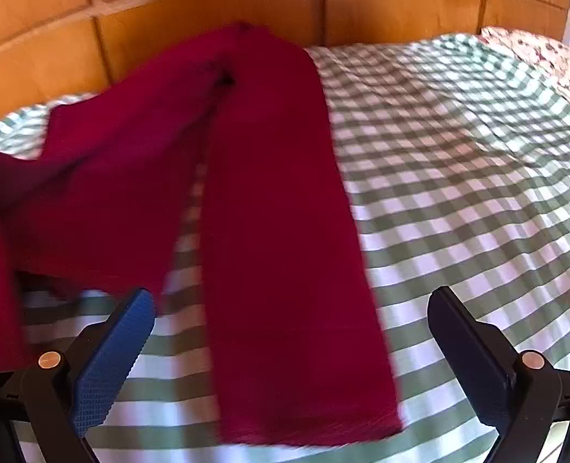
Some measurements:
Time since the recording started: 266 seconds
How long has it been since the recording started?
266 seconds
At what distance from the camera does the point @ (x=281, y=188) appear?
Looks like 232 millimetres.
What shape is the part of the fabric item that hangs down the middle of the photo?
It is a long strip with straight sides that widens slightly toward a flat bottom end.
How much distance separates the camera from the spot at (x=108, y=280)?
Looks like 171 millimetres.
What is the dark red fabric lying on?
On the checked cloth
What's the straight distance from the point @ (x=281, y=188) over to the spot at (x=172, y=128)?
Estimated: 138 millimetres.
I'd like the distance from the camera to the spot at (x=110, y=15).
The depth is 420 millimetres.
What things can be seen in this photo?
There is a dark red cloth item, a checked cloth, some floral fabric, a wooden edge and two black gripper fingers.
